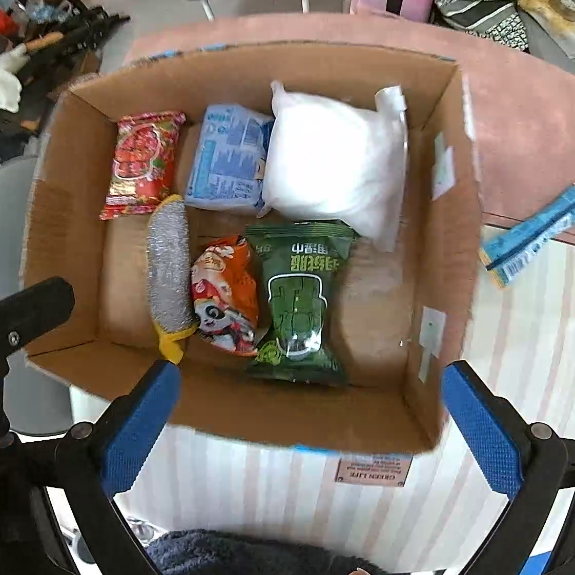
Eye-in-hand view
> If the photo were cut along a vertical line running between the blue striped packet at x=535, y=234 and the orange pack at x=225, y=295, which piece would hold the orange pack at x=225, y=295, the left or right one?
Left
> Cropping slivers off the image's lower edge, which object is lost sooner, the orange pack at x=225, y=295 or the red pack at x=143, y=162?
The orange pack
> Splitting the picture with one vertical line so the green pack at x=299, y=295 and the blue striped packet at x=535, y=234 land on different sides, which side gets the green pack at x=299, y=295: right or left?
Left
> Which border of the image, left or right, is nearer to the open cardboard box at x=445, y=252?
Right
